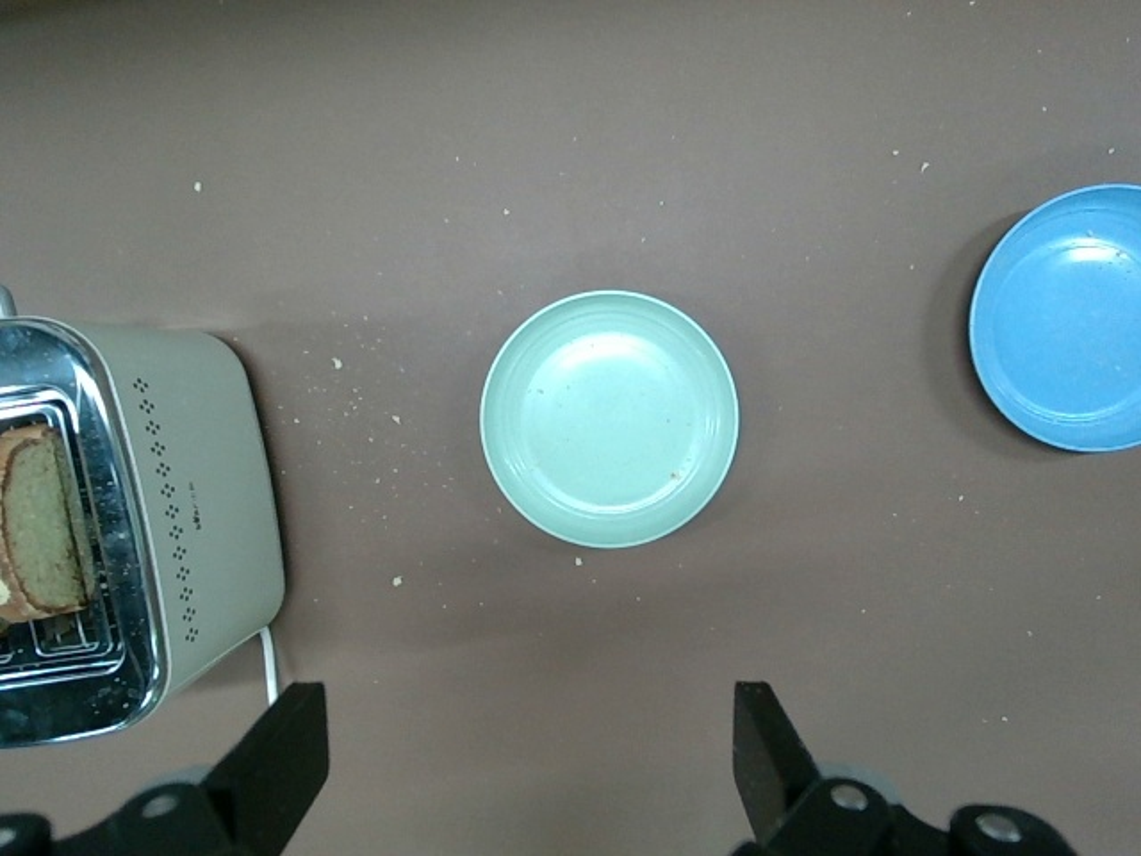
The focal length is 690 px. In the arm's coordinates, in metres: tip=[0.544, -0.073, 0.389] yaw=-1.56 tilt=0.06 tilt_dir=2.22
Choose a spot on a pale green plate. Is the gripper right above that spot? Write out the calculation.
Pale green plate: pixel (608, 418)
Where the gripper would land: (587, 453)
Offset right in the picture ≈ 0.017 m
Offset up in the picture ≈ 0.027 m
Picture right, in the arm's axes = (cos(yaw), sin(yaw)) = (cos(-1.56), sin(-1.56)) = (0.011, -1.000)
Picture up, in the arm's axes = (-sin(yaw), cos(yaw)) = (1.000, 0.011)
Move = offset right × picture right + offset up × picture up = 0.017 × (0.011, -1.000) + 0.027 × (1.000, 0.011) = (0.027, -0.017) m
New position = tip + move = (0.544, -0.073) + (0.027, -0.017) = (0.571, -0.090) m
Length of the move = √(0.027² + (-0.017)²) = 0.032 m
Lined up (within 0.02 m)? 0.032 ≥ 0.02, so no
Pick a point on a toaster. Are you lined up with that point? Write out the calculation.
Toaster: pixel (188, 491)
Where the gripper would land: (587, 453)
Offset right in the picture ≈ -0.250 m
Offset up in the picture ≈ -0.003 m
Picture right, in the arm's axes = (cos(yaw), sin(yaw)) = (cos(-1.56), sin(-1.56)) = (0.011, -1.000)
Picture up, in the arm's axes = (-sin(yaw), cos(yaw)) = (1.000, 0.011)
Move = offset right × picture right + offset up × picture up = -0.250 × (0.011, -1.000) + (-0.003) × (1.000, 0.011) = (-0.006, 0.250) m
New position = tip + move = (0.544, -0.073) + (-0.006, 0.250) = (0.538, 0.177) m
Length of the move = √((-0.006)² + 0.250²) = 0.250 m
Lined up (within 0.02 m)? 0.250 ≥ 0.02, so no
